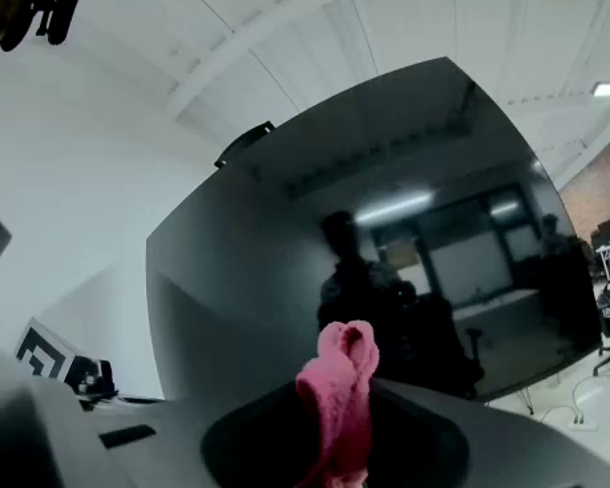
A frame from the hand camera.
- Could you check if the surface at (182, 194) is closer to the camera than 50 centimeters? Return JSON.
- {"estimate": false}
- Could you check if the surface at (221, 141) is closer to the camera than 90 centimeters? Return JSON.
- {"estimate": false}
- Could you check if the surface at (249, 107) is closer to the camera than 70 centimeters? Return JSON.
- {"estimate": false}
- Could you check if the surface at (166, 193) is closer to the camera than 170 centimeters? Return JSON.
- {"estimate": true}
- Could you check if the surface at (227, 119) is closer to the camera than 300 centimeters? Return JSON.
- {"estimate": true}
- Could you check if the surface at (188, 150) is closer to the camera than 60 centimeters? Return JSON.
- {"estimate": false}
